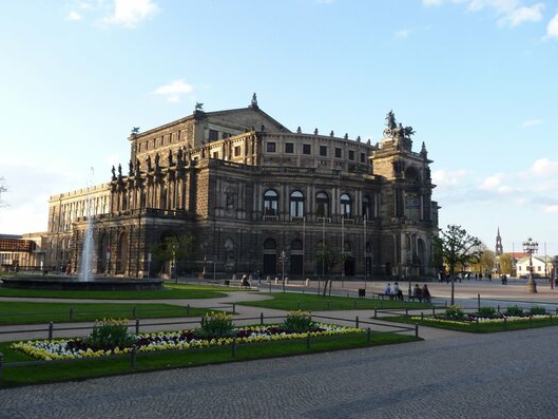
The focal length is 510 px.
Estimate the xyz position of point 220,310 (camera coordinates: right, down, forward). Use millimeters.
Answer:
(-3102, 5407, 27131)

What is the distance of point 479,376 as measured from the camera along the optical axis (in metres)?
14.0

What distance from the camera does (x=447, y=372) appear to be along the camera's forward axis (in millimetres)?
14385

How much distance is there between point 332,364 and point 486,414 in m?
5.12

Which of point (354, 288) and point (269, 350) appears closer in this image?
point (269, 350)

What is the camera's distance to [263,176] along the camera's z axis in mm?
78398

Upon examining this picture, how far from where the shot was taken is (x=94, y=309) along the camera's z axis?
84.1ft

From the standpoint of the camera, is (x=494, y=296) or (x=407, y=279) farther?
(x=407, y=279)

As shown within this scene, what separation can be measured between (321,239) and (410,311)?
48.0 meters

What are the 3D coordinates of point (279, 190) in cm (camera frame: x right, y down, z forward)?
(-2, -295, 7952)

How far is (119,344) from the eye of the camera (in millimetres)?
14702

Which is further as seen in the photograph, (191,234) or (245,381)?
(191,234)

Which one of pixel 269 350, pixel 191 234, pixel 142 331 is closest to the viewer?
pixel 269 350

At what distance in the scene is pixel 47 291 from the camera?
122 feet

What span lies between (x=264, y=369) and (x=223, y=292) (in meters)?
30.0

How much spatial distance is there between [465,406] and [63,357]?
9958mm

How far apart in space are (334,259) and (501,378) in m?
31.8

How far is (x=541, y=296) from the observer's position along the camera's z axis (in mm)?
52989

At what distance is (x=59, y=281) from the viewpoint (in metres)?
38.8

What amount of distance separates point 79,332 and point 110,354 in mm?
5401

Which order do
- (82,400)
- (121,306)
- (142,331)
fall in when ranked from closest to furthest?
(82,400), (142,331), (121,306)

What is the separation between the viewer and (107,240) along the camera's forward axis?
7751cm

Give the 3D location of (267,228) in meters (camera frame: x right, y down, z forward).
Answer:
(-1.79, 2.90, 77.67)
